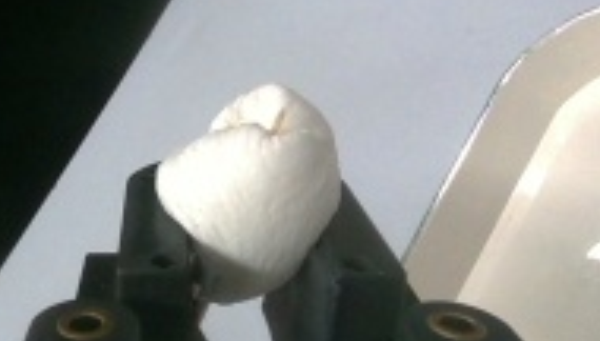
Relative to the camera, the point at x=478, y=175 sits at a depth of 20.5cm.
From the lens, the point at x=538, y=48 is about 20.8cm away.
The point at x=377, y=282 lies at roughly 7.8cm from the camera.
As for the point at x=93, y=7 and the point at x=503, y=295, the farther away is the point at x=93, y=7.
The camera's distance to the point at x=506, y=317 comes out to 18.8cm.
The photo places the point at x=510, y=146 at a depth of 20.9cm.
